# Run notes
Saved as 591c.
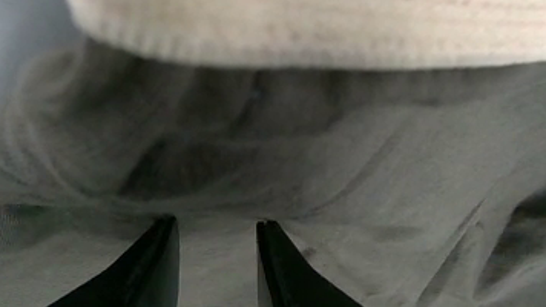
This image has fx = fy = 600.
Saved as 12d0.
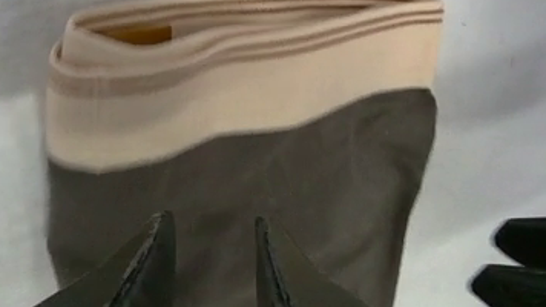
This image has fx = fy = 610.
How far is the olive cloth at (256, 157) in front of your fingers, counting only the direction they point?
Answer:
Ignoring sideways offset, the olive cloth at (256, 157) is ahead of the fingertips along the gripper's axis by 2.4 in.
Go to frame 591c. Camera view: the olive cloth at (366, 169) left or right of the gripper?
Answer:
With respect to the fingers, the olive cloth at (366, 169) is located on the right.
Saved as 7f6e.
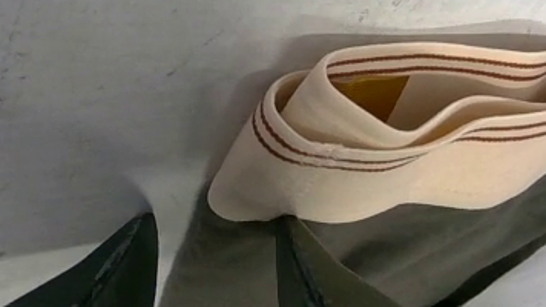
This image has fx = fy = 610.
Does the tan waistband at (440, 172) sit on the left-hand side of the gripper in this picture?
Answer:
No
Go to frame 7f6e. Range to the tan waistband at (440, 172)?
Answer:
From where the picture was taken, the tan waistband at (440, 172) is about 6.8 in away.
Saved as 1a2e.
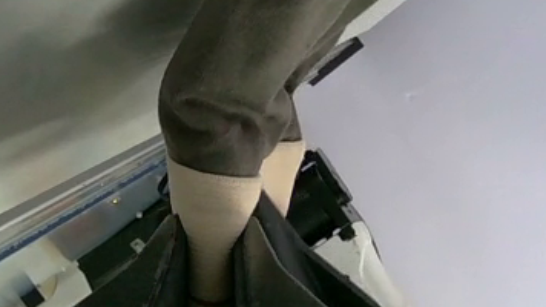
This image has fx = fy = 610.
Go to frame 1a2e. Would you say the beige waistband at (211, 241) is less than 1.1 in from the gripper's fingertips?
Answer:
Yes
